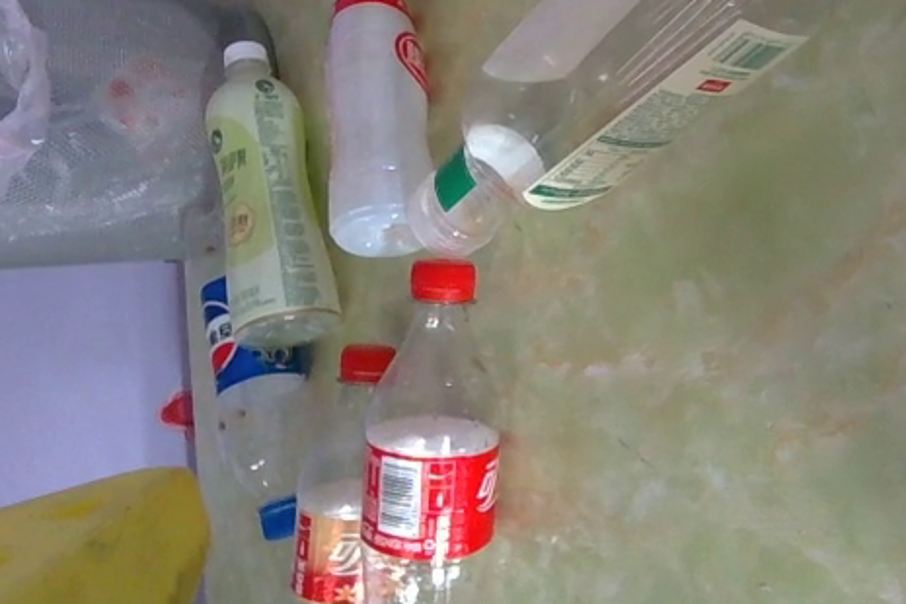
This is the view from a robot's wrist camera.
In this wrist-camera shot, is the red-capped bottle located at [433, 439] to the right or the left of the green-and-white label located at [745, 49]? Left
Compared with the green-and-white label, is the red-capped bottle down or up in the picture? Down
Thinking about the green-and-white label, would the red-capped bottle need to go farther away from the camera or closer to the camera to end up in the same spot? Closer
